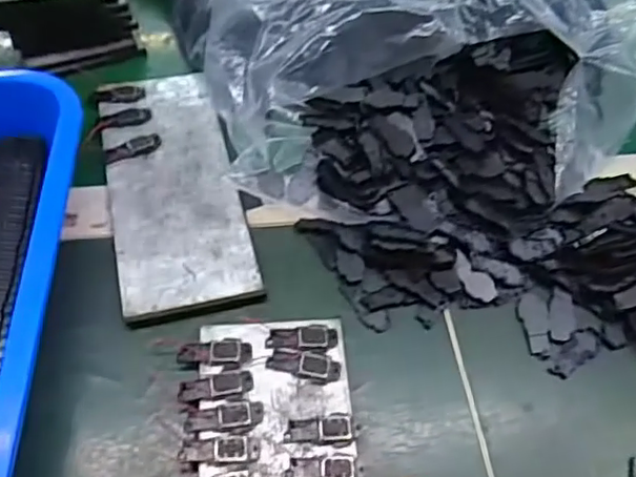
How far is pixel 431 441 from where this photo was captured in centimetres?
32.9

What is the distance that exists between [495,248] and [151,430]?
0.748ft

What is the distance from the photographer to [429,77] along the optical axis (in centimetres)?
45.3

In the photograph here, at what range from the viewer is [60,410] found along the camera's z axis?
325 millimetres

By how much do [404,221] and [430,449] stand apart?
0.449 feet

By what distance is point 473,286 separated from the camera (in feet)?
1.24

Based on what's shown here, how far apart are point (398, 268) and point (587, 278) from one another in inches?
4.62

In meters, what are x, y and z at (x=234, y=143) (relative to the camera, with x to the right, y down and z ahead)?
(-0.057, -0.065, 0.425)

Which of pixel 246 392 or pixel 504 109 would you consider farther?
pixel 504 109

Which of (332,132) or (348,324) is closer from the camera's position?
(348,324)

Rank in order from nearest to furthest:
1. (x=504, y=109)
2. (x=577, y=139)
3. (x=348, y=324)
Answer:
1. (x=348, y=324)
2. (x=577, y=139)
3. (x=504, y=109)

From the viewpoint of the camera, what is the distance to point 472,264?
383 mm

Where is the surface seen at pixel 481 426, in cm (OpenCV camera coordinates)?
(8.9, 10.1, 33.6)

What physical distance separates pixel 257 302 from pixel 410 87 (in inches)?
7.72

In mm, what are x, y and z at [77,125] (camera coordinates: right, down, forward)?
(-145, -68, 376)

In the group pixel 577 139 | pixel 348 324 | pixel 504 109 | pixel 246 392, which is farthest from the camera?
pixel 504 109

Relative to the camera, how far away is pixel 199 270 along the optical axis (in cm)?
36.8

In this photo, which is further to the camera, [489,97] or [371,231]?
[489,97]

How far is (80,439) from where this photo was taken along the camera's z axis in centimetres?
31.6

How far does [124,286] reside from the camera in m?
0.36

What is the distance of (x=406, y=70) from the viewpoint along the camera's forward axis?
17.80 inches

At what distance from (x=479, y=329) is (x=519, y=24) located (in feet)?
0.66

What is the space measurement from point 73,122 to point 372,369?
23.1 centimetres
